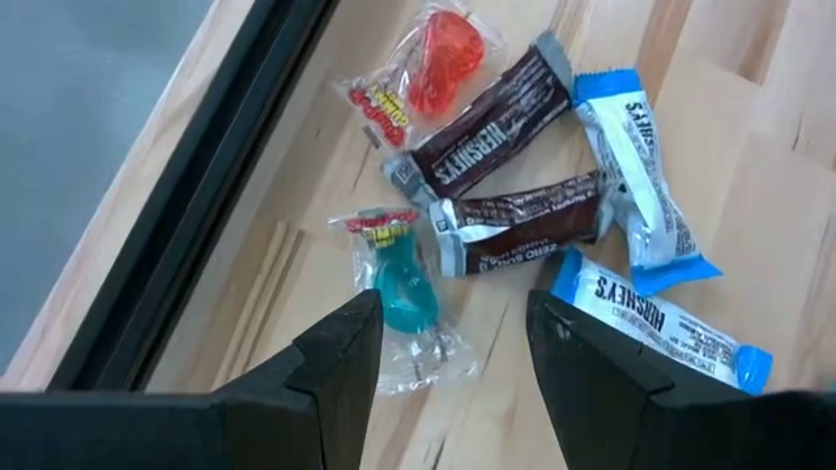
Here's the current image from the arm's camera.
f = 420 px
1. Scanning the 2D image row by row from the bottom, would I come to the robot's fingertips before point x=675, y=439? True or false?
False.
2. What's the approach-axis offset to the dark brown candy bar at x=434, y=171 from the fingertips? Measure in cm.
Something like 5.9 cm.
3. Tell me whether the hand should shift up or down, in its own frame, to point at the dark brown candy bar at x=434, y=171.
It's up in the gripper's frame.
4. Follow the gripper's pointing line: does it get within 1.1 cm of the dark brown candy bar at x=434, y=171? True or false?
False.
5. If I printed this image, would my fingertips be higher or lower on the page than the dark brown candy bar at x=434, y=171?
The fingertips are lower in the image.
